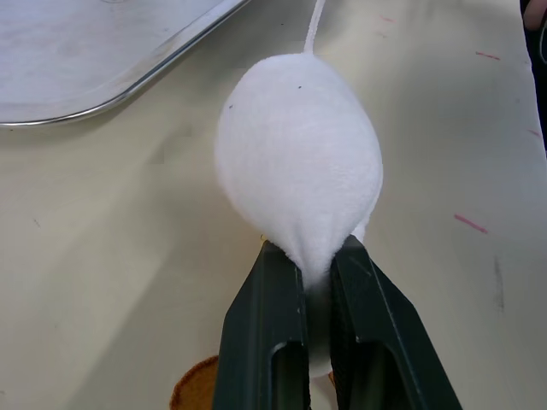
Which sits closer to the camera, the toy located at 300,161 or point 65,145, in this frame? toy located at 300,161
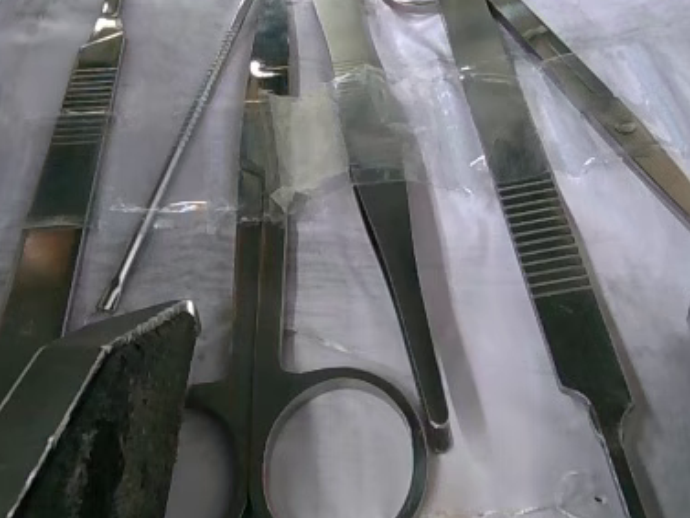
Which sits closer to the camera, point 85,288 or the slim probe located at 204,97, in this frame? point 85,288
